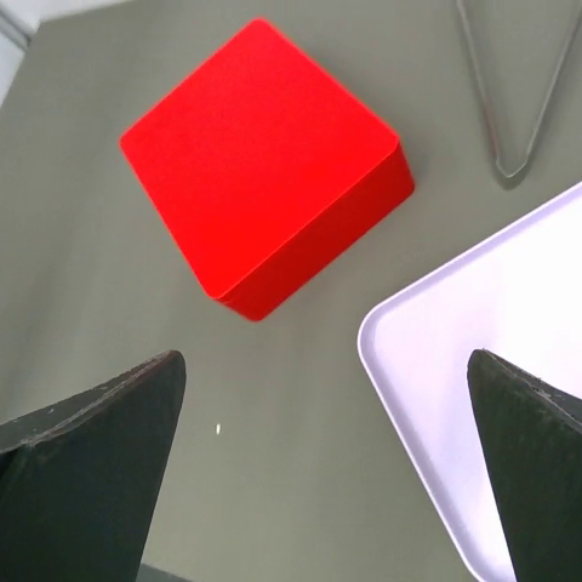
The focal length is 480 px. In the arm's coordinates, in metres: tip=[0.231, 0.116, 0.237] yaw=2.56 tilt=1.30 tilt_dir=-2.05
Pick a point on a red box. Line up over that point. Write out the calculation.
Red box: at (266, 169)
Going straight down, the gripper lands at: (437, 438)
Gap right in the picture ~ -0.114 m
Gap up in the picture ~ 0.216 m
Picture right, in the arm's axes = (cos(yaw), sin(yaw)) = (cos(2.56), sin(2.56)) = (-0.836, 0.549)
Picture up, in the arm's axes = (-sin(yaw), cos(yaw)) = (-0.549, -0.836)
Move = gap right * picture right + gap up * picture up = -0.114 * (-0.836, 0.549) + 0.216 * (-0.549, -0.836) = (-0.023, -0.243) m
Goal = tip + move = (0.231, 0.116) + (-0.023, -0.243) = (0.208, -0.127) m
Distance to move = sqrt((-0.023)**2 + (-0.243)**2) = 0.244 m
Lined up before the move (within 0.02 m)? 0.244 >= 0.02, so no
